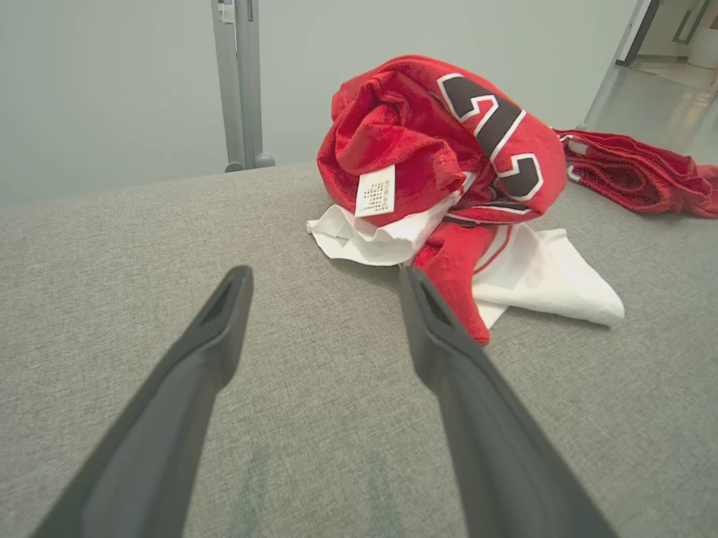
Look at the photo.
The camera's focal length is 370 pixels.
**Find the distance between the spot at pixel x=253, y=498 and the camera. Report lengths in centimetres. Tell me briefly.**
Along the camera's viewing axis, the spot at pixel x=253, y=498 is 13.9 centimetres out.

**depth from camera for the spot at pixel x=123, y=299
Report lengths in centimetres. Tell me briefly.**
The estimated depth of the spot at pixel x=123, y=299 from the camera is 19.6 centimetres.

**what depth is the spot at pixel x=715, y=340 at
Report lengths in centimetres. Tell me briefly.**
The spot at pixel x=715, y=340 lies at roughly 24.9 centimetres from the camera.

